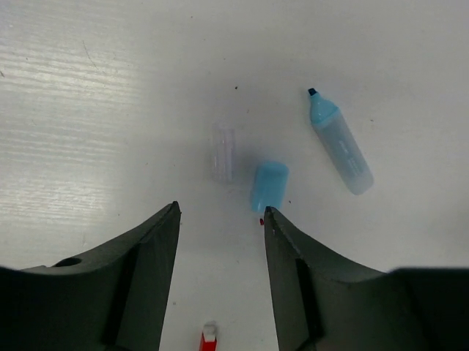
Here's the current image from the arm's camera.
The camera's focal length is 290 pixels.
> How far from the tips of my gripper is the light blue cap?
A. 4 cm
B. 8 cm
B
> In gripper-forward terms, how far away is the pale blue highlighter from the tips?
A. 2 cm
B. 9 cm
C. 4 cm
B
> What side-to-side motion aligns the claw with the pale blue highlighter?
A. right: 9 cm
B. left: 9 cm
A
